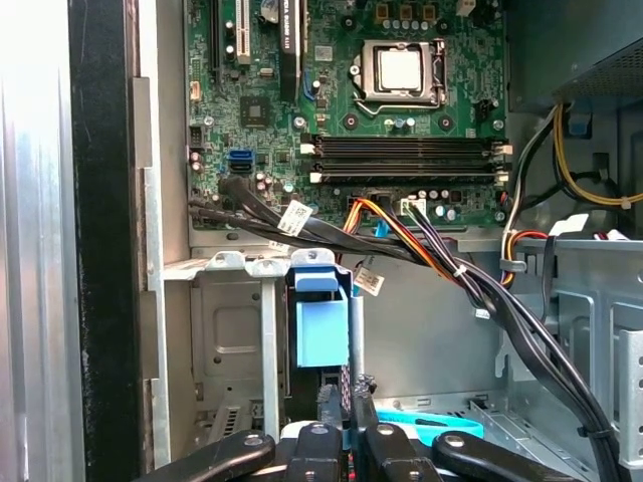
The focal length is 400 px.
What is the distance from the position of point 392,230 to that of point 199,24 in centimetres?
20.5

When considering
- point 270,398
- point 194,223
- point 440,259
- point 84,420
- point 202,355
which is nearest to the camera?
point 84,420

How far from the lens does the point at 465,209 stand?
31.3 cm

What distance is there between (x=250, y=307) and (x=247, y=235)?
0.056 metres

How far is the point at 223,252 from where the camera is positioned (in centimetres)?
15.3

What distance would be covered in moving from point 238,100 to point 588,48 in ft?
0.753

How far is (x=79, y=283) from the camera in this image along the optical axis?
13.3 centimetres

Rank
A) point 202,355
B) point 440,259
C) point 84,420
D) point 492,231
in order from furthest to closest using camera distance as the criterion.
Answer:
point 492,231, point 202,355, point 440,259, point 84,420

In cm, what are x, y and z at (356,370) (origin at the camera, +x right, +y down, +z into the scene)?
(1.5, 5.3, 17.0)

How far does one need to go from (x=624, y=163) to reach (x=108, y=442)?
407mm

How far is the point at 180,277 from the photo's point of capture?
153mm

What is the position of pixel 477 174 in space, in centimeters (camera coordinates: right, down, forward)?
(11.4, -5.2, 28.8)

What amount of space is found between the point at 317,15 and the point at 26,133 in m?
0.233

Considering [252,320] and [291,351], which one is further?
[252,320]

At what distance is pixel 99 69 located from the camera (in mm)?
132

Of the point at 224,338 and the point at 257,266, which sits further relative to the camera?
the point at 224,338

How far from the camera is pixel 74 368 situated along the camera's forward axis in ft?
0.978

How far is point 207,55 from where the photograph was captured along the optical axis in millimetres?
287

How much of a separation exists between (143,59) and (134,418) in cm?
12.6

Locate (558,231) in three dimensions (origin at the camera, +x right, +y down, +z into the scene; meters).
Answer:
(0.152, -0.009, 0.253)

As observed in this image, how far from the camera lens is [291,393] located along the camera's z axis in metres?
0.163

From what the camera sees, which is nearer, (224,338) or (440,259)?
(440,259)

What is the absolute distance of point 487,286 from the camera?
25.2cm
